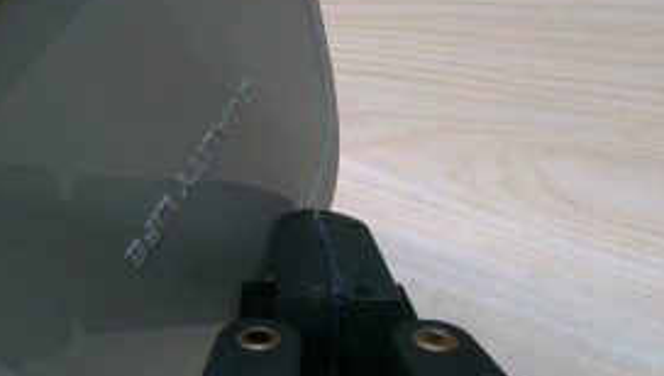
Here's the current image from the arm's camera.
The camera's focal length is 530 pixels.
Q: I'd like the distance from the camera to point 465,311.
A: 7.8 inches
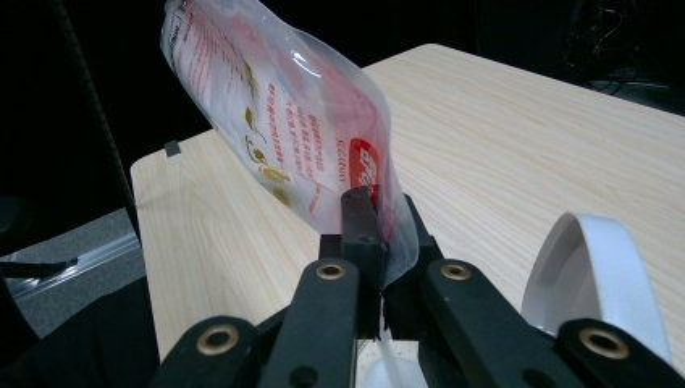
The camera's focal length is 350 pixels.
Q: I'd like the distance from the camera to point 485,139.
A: 17.0 inches
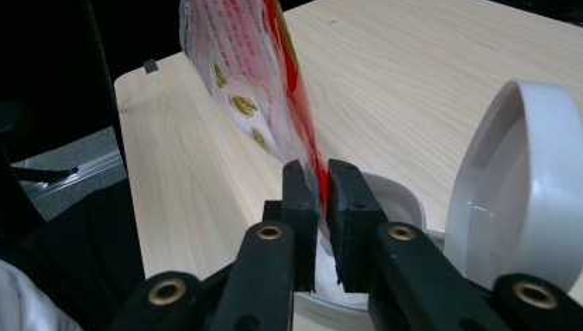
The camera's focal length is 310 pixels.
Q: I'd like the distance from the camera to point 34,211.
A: 18.9 inches
